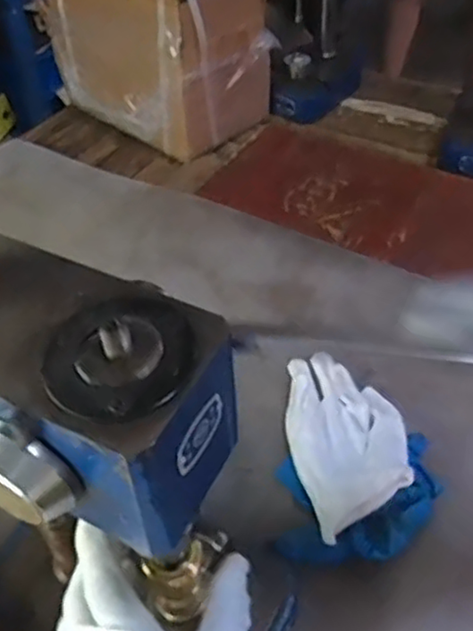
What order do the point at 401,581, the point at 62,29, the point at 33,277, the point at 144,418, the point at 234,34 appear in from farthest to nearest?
the point at 62,29, the point at 234,34, the point at 401,581, the point at 33,277, the point at 144,418

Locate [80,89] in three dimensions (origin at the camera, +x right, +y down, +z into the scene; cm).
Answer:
(-23.2, -33.9, 95.1)

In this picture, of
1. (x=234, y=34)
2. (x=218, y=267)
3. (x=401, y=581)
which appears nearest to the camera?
(x=401, y=581)

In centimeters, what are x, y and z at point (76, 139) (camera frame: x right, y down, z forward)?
(-23.1, -25.6, 92.8)

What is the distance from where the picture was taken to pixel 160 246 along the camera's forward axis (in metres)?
0.751

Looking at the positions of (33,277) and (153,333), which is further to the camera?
(33,277)

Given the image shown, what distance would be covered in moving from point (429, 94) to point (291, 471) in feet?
2.315

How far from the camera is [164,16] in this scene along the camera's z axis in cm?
74.9

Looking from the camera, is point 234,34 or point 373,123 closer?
point 234,34

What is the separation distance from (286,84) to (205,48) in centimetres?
19.2

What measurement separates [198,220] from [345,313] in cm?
21.5

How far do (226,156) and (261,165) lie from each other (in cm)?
8.4

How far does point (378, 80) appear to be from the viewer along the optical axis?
39.54 inches

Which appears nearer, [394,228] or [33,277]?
[33,277]

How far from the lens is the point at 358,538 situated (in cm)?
49.8

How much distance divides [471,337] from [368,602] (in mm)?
280

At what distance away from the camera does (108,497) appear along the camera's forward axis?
261mm

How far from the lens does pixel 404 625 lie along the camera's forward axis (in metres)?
0.475

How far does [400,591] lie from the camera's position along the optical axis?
491 mm

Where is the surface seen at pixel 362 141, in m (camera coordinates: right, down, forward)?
(0.181, -0.250, 0.906)

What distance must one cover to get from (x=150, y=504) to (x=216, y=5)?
70.1 cm

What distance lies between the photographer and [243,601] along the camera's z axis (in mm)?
358

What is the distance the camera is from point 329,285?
68.6 cm
